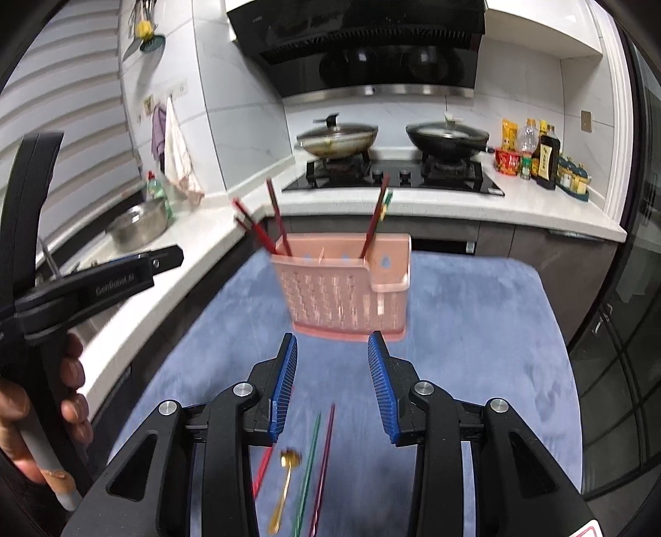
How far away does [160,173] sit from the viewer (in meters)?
0.813

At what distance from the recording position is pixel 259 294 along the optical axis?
516 millimetres

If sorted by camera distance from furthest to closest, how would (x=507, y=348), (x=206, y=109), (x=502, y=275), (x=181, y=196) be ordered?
1. (x=181, y=196)
2. (x=206, y=109)
3. (x=502, y=275)
4. (x=507, y=348)

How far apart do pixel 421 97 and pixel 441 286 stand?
96.4cm

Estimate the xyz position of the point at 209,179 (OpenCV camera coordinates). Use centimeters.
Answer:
(-44.0, -35.1, 79.6)

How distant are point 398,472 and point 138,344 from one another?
0.496 m

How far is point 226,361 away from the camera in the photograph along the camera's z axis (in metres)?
0.388

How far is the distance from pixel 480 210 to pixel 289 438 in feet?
2.277

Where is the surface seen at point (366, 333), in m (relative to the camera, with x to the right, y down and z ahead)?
(0.052, 0.084, 0.382)

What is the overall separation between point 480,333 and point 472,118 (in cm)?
105.8

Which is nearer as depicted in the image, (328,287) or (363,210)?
(328,287)

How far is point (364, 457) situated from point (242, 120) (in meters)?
1.073

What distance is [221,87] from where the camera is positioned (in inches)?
25.93

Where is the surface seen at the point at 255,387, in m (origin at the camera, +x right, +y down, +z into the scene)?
(-0.026, 0.037, 0.078)

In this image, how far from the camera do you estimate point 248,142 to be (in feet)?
2.888

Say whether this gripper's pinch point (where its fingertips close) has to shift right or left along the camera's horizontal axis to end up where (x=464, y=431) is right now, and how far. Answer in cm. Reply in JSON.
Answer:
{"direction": "right", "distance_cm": 4.2}

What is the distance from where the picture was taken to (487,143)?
930mm

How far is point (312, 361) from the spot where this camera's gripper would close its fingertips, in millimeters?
261

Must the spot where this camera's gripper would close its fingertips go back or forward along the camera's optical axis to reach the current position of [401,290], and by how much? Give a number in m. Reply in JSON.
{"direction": "forward", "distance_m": 0.192}

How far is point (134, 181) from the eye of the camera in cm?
82.4

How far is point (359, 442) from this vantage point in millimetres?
264

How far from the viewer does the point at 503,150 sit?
31.60 inches

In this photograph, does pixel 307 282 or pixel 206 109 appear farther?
pixel 206 109

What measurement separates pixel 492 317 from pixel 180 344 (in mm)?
580

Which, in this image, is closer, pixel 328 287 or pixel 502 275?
pixel 328 287

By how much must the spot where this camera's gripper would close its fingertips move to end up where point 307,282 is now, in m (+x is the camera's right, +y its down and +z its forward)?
(-0.035, -0.030, 0.212)

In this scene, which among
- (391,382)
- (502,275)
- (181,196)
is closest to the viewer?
(391,382)
